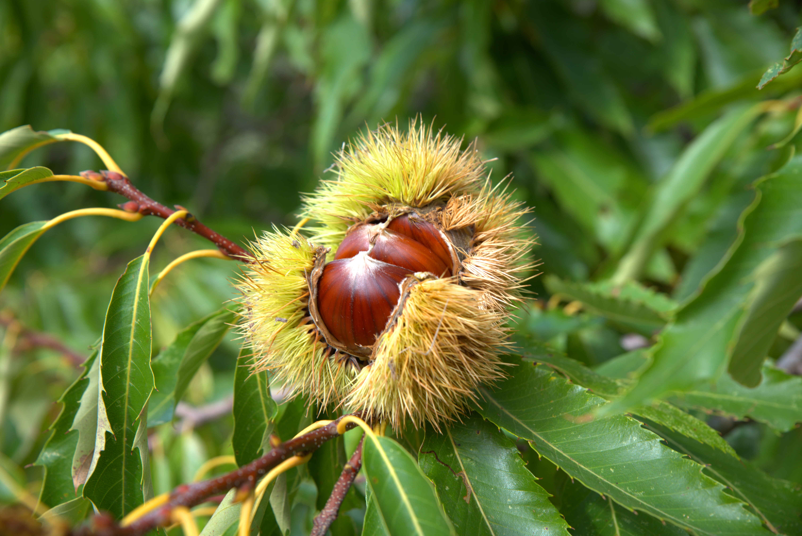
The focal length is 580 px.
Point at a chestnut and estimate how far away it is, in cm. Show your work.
Location: (391, 281)
Edges: (309, 401), (478, 153)
Span in pixels = sqrt((478 - 309)**2 + (401 - 153)**2) = 300 px
Physical span ~ 7.6 cm
Depth = focal length * physical span / span in pixels = 580 * 7.6 / 300 = 14.7 cm
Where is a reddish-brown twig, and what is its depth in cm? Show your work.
Location: (161, 211)
Edges: (83, 171), (251, 257)
Span in pixels = sqrt((251 - 83)**2 + (257 - 171)**2) = 189 px
Physical span ~ 5.3 cm
Depth = focal length * physical span / span in pixels = 580 * 5.3 / 189 = 16.3 cm
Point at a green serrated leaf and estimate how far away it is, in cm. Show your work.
Location: (122, 398)
Edges: (115, 516), (136, 258)
Span in pixels = sqrt((136 - 115)**2 + (516 - 258)**2) = 259 px
Physical span ~ 6.4 cm
Depth = focal length * physical span / span in pixels = 580 * 6.4 / 259 = 14.3 cm
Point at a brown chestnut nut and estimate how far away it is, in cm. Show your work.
Location: (358, 298)
Edges: (338, 339), (377, 260)
Span in pixels = sqrt((377 - 338)**2 + (339 - 260)**2) = 88 px
Physical span ~ 2.2 cm
Depth = focal length * physical span / span in pixels = 580 * 2.2 / 88 = 14.5 cm
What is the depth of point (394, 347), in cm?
13.4
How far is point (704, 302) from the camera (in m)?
0.108
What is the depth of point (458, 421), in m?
0.153
